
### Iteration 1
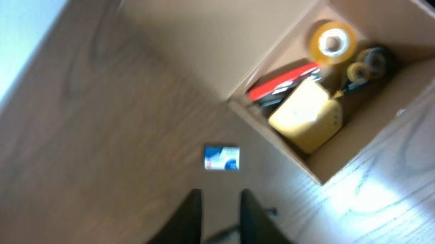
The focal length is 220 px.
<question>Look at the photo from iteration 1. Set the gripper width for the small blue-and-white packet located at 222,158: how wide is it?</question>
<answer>5.4 cm</answer>

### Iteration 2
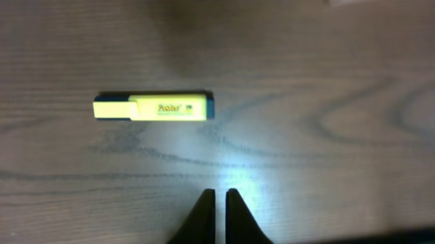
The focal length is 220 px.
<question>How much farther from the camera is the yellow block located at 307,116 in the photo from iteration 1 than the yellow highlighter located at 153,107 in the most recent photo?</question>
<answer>8.5 cm</answer>
